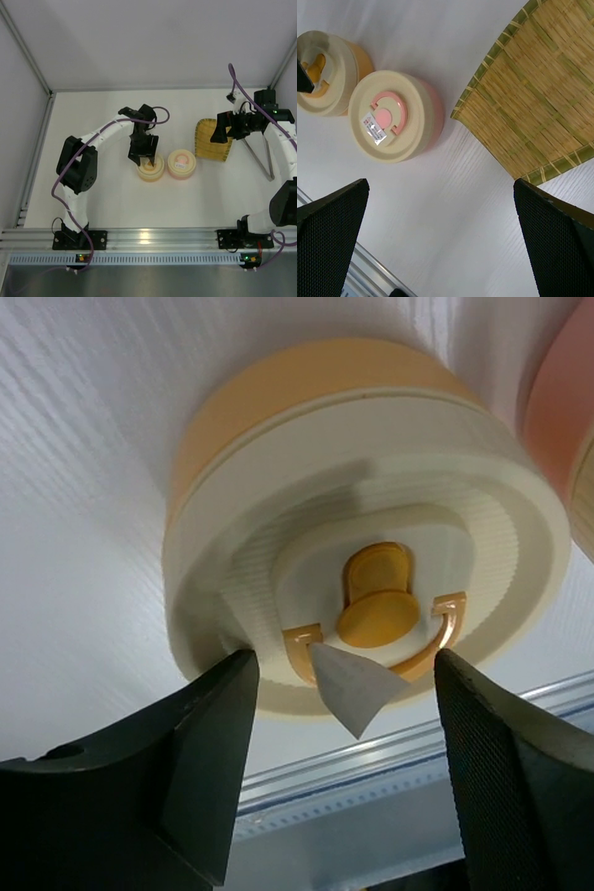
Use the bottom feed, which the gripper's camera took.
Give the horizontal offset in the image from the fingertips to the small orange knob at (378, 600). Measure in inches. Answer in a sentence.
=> The sideways correction needed to align the end effector with the small orange knob at (378, 600) is 0.4 inches to the right.
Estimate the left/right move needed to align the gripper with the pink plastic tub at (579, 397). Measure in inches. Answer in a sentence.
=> I need to move sideways to line up with the pink plastic tub at (579, 397), and the move is 2.7 inches to the right.
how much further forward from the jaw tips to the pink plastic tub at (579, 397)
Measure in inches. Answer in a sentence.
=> The approach depth from the fingertips to the pink plastic tub at (579, 397) is about 2.1 inches.
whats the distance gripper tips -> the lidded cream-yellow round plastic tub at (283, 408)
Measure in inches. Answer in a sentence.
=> The gap between the jaw tips and the lidded cream-yellow round plastic tub at (283, 408) is about 2.9 inches.
